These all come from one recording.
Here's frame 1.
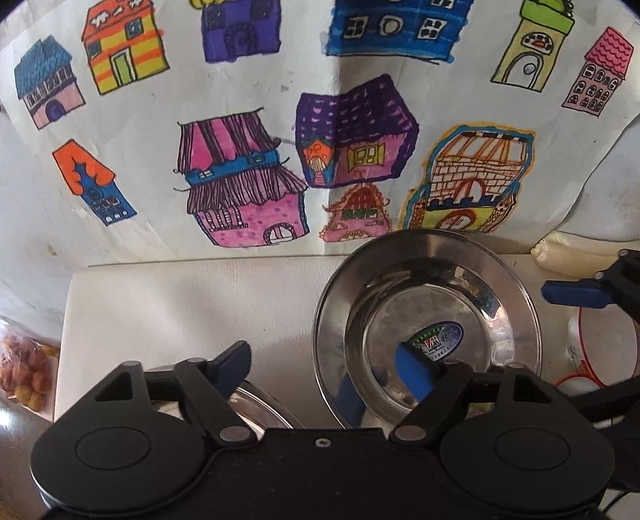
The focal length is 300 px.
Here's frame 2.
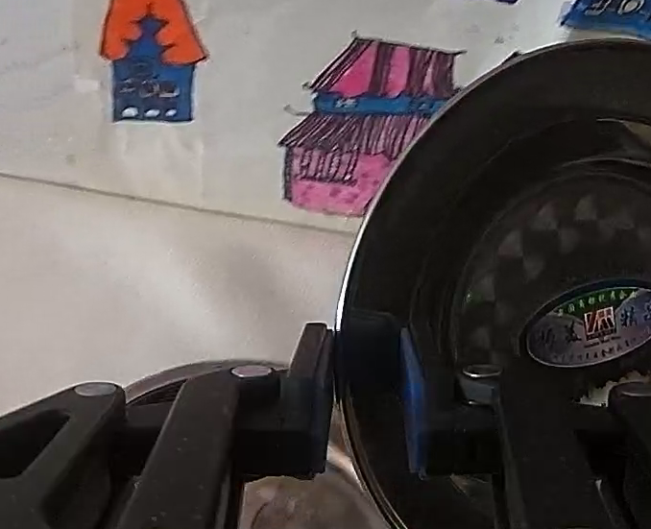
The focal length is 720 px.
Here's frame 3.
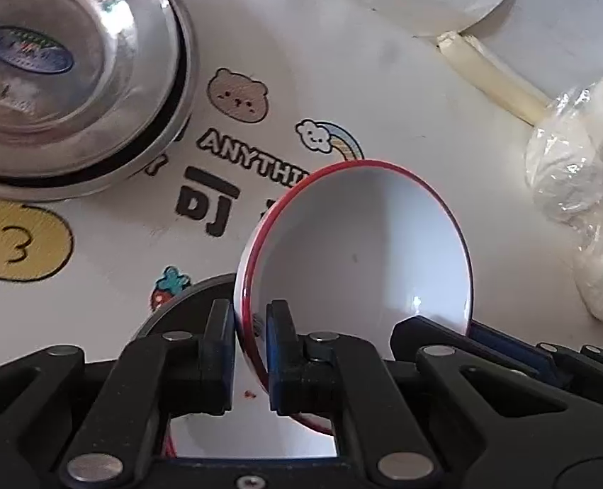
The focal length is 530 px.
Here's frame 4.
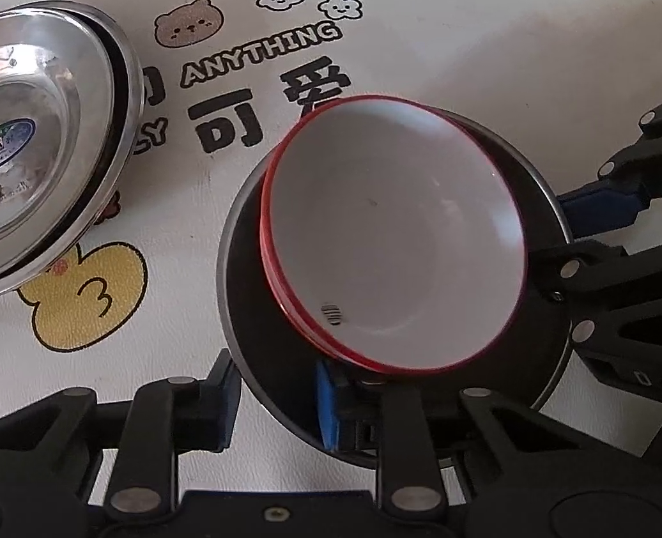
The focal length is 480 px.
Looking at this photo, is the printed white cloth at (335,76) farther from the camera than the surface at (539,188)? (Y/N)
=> Y
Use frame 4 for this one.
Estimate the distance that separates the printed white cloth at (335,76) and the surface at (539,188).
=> 11.8 centimetres
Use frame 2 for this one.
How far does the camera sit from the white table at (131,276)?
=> 32.3 centimetres
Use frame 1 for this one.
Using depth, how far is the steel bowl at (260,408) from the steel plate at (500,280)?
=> 17.7 centimetres
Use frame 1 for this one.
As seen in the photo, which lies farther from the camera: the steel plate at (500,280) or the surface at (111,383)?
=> the steel plate at (500,280)
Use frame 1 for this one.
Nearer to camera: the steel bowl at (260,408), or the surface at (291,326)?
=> the steel bowl at (260,408)
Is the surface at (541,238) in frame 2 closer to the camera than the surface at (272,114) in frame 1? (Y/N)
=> N
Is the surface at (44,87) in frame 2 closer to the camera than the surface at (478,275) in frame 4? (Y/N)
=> N
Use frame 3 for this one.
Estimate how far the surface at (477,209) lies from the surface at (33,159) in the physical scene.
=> 30.3 centimetres
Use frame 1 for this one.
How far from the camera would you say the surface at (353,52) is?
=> 9.4 centimetres
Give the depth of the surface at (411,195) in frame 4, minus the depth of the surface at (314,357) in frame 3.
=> 4.6 centimetres
